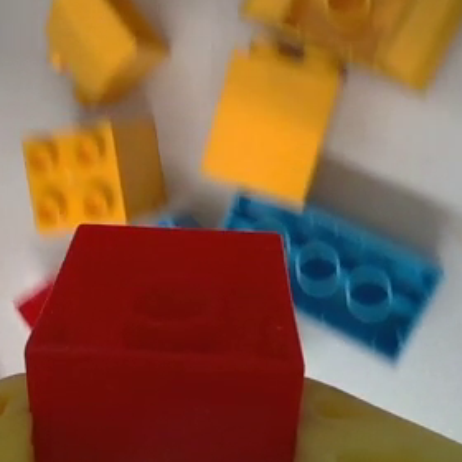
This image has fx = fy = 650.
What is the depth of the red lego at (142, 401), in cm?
7.2
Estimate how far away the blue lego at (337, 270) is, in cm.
19.0
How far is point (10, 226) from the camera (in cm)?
25.3
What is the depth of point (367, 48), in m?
0.183
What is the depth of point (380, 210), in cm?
20.7
